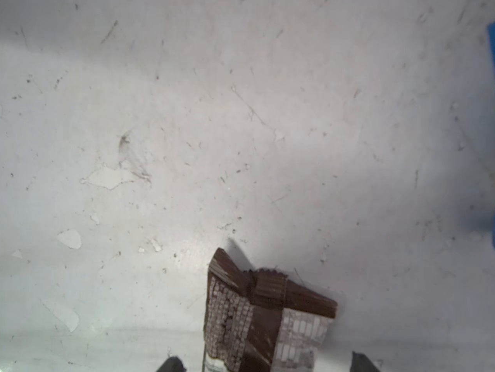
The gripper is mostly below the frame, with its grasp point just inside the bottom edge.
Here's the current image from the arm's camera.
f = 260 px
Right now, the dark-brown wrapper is 1 cm from the gripper tips.
